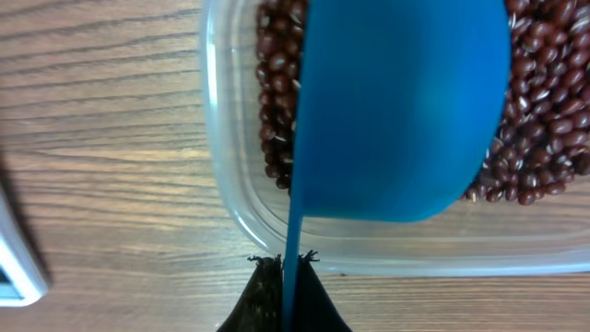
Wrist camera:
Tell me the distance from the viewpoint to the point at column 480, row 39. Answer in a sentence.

The estimated depth of the point at column 480, row 39 from the camera is 125 millimetres.

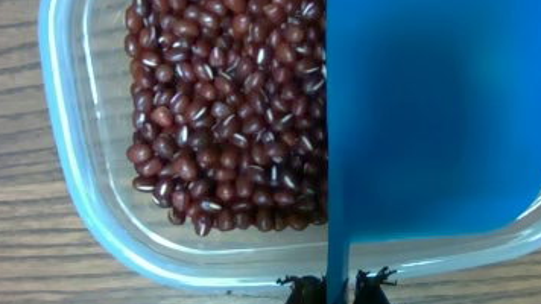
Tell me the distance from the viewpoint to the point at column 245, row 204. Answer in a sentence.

The estimated depth of the point at column 245, row 204 from the camera is 165 millimetres.

